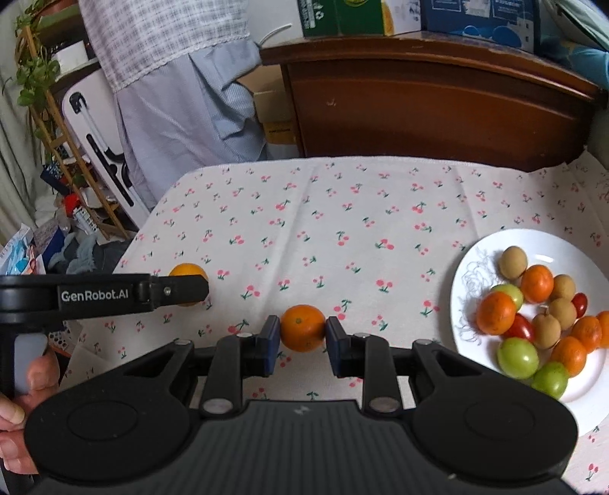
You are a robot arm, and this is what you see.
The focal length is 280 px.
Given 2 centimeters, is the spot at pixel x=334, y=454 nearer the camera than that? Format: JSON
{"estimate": false}
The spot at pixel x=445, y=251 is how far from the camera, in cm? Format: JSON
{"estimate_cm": 24.0}
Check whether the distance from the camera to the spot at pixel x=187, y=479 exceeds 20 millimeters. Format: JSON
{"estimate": true}
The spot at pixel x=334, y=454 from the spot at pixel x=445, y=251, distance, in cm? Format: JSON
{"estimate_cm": 23.9}
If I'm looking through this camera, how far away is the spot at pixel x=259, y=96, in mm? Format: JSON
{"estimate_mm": 524}
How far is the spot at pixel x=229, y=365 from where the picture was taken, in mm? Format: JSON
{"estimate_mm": 76}
